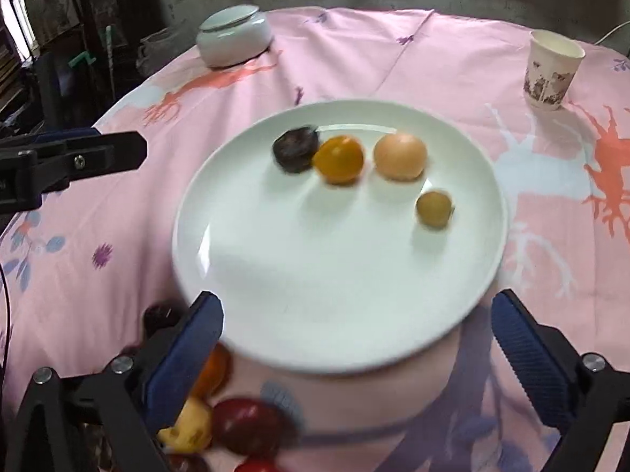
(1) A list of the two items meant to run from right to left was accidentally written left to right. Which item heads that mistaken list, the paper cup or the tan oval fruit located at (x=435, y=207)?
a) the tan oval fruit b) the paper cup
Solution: a
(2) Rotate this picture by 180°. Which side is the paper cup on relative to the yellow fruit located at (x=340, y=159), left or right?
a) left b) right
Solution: a
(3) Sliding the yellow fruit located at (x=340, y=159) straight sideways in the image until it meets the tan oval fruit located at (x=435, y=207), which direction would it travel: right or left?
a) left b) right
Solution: b
